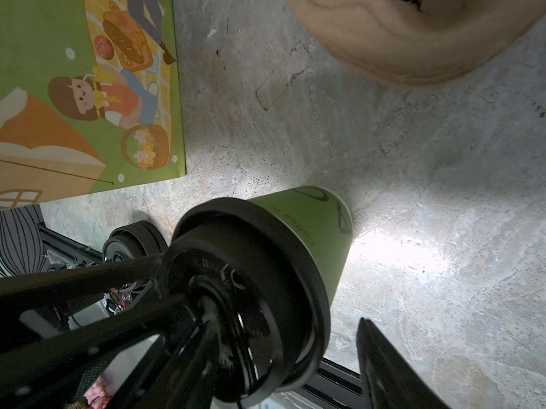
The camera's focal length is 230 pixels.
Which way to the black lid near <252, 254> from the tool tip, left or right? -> left
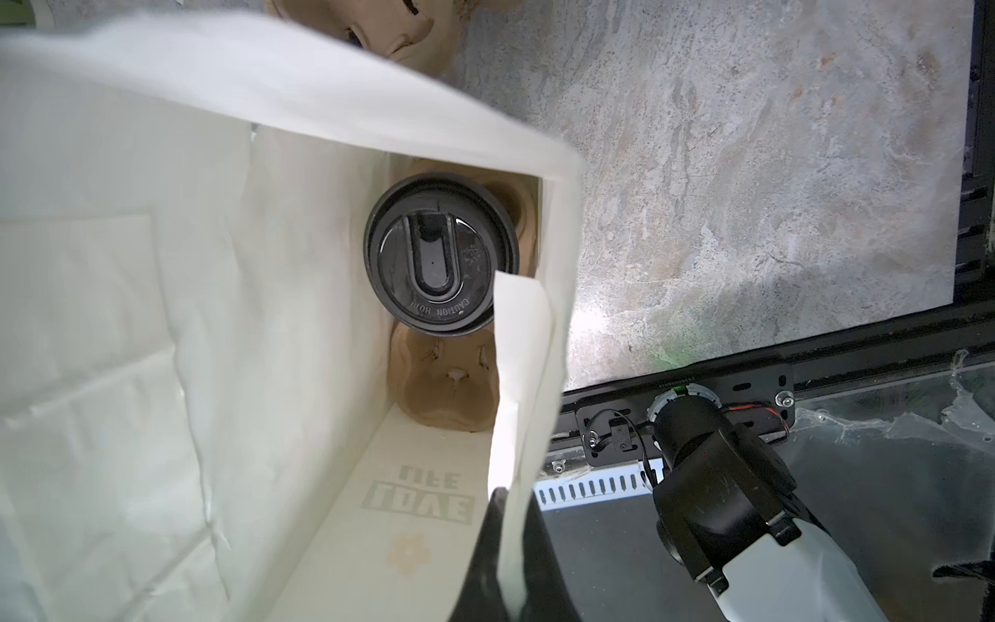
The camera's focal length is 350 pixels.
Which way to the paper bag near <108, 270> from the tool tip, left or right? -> left
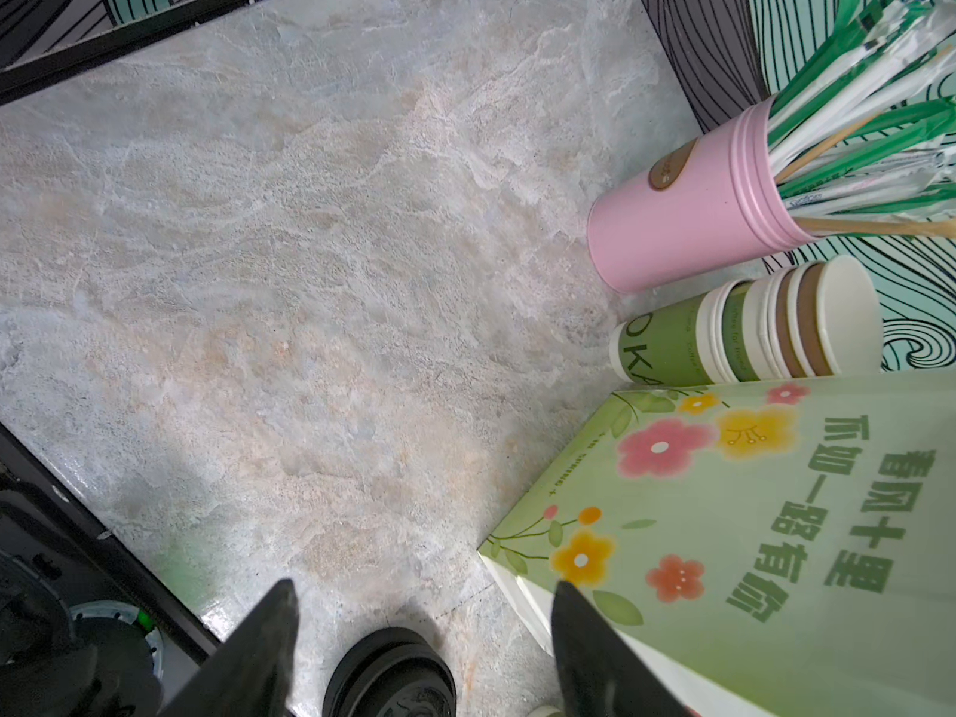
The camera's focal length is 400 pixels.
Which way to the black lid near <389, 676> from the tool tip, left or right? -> left
